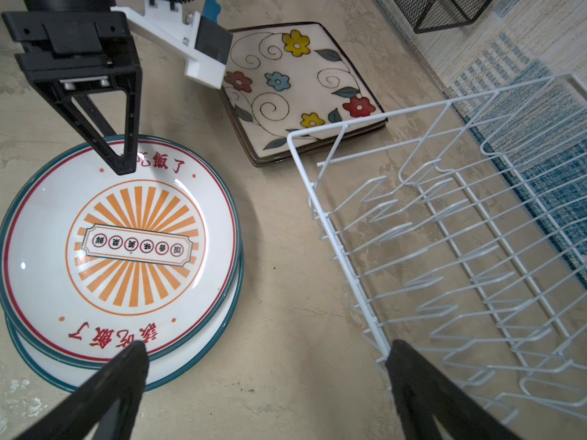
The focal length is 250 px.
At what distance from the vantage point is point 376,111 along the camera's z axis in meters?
0.377

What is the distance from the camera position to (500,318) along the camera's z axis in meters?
0.353

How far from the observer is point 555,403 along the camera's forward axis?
326 mm

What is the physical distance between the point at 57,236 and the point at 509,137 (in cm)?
66.8

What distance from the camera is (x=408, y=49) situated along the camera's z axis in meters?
0.539

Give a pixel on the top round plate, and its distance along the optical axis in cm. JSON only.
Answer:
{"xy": [118, 243], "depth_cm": 23.7}

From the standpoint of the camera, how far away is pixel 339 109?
36.9cm

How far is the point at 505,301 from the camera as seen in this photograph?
36.0 cm

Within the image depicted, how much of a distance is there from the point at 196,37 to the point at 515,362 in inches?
19.30

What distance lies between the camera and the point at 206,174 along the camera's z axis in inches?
10.18

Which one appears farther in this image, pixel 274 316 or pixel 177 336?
pixel 274 316

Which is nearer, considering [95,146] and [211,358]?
[95,146]

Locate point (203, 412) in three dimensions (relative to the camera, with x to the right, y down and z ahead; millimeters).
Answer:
(-86, 168, 225)

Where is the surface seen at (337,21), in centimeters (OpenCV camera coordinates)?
(8.6, -38.0, 51.6)

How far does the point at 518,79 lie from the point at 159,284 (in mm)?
607

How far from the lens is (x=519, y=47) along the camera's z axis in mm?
432

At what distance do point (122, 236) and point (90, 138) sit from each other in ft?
0.338

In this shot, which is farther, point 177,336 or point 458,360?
point 458,360
